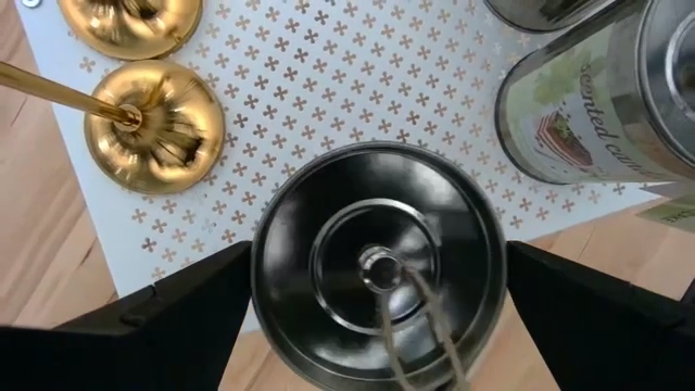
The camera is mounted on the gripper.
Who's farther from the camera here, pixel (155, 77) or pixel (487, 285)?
pixel (155, 77)
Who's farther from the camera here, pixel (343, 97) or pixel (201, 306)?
pixel (343, 97)
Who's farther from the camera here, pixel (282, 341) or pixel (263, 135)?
pixel (263, 135)
